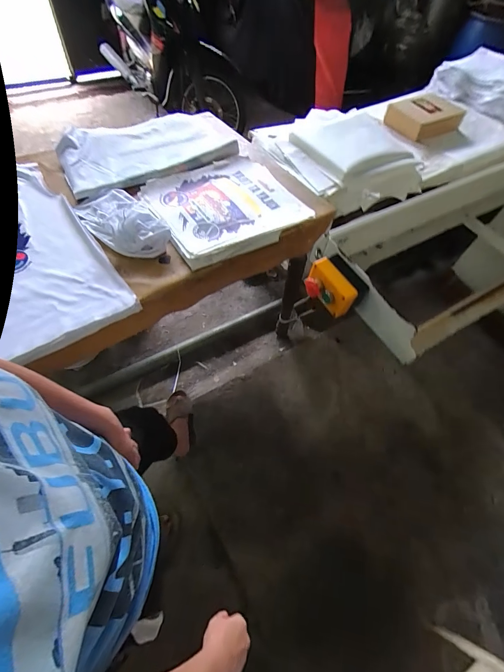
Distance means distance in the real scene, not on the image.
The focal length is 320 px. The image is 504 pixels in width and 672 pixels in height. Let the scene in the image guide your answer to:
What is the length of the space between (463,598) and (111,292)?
141.3cm

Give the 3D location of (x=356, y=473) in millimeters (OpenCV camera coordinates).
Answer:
(406, 535, 1255)

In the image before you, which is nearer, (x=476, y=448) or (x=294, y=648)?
(x=294, y=648)

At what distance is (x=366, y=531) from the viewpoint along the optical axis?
3.764 ft

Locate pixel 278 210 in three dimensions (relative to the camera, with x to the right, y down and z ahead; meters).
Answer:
(0.079, -0.369, 0.954)

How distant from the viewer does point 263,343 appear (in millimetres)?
1587

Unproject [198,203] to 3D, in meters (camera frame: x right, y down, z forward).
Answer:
(-0.159, -0.392, 0.958)

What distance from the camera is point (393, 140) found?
1.233 metres

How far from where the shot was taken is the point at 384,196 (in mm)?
1069

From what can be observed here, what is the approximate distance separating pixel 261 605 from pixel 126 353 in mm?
1160

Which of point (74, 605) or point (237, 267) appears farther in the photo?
point (237, 267)

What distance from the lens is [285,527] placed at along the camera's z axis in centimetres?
115.2

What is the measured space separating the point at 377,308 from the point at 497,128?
1443 mm

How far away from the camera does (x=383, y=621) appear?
101.7 cm

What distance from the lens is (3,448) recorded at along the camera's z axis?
243 mm

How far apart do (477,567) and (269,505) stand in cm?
71.4

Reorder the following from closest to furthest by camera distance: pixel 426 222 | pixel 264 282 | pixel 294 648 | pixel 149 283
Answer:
pixel 149 283, pixel 426 222, pixel 294 648, pixel 264 282

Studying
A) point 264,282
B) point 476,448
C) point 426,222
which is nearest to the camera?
point 426,222

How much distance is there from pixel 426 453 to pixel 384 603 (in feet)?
1.808

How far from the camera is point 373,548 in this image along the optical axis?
111.6cm

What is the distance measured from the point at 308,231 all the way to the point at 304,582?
1201mm

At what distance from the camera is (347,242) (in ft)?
2.539

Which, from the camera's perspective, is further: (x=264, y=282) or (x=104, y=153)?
(x=264, y=282)
